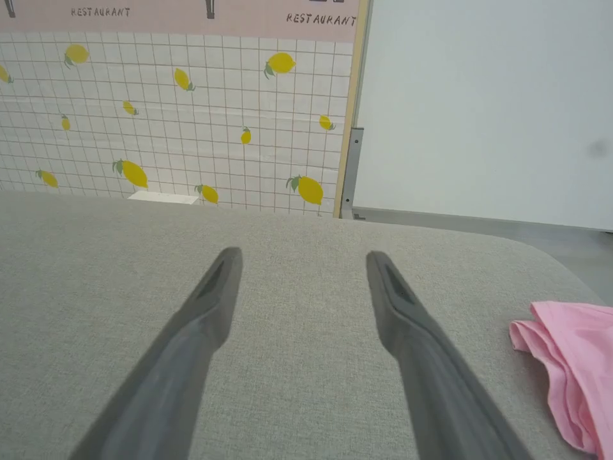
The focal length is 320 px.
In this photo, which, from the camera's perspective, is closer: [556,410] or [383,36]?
[556,410]

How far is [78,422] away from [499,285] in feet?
1.410

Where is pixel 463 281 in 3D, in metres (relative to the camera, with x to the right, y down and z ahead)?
(0.185, 0.061, 0.379)

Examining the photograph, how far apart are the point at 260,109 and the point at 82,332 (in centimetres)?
76.9

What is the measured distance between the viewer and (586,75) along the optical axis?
3.084 feet

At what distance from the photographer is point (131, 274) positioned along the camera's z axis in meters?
0.335

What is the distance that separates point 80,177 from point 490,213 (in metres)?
1.477

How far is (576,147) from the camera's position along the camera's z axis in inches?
41.17

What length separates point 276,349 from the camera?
10.61 inches

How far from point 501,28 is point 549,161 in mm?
468

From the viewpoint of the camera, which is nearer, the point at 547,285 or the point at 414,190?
the point at 547,285

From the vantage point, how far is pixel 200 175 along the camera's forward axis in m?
1.013

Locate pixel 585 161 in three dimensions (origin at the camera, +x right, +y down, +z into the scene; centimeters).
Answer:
(93.3, -22.8, 106.6)

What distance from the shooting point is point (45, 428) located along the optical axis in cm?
20.4

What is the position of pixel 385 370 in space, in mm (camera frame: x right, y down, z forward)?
(66, 115, 262)

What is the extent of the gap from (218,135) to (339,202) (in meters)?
0.427

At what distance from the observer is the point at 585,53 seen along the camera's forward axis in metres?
0.913

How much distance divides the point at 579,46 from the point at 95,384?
4.383ft

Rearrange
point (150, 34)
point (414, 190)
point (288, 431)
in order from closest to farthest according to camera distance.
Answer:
point (288, 431), point (150, 34), point (414, 190)

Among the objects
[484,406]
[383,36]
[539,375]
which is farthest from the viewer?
[383,36]

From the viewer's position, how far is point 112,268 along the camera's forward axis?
1.122ft

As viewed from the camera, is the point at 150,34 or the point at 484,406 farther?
the point at 150,34

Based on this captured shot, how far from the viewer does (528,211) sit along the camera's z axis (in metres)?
1.169
